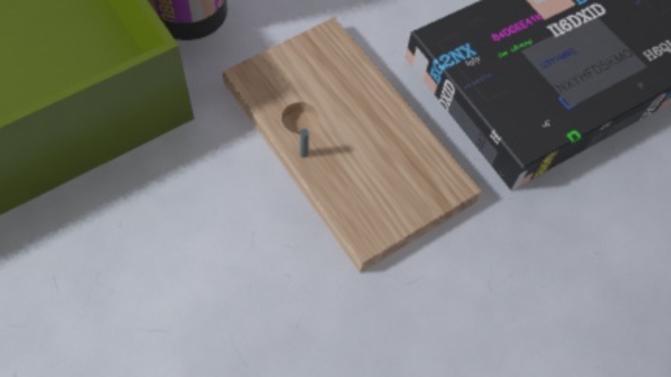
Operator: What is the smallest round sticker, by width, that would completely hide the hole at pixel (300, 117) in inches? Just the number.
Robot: 0.8
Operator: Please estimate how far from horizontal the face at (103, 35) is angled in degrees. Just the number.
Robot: 0
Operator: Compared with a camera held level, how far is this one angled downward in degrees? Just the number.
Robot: 62
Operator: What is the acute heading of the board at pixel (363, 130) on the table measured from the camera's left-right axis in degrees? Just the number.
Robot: 56
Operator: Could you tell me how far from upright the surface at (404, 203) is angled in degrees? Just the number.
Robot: 90
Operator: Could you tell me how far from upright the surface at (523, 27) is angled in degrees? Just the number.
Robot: 90
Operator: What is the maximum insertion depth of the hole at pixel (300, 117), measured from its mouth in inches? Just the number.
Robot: 0.3
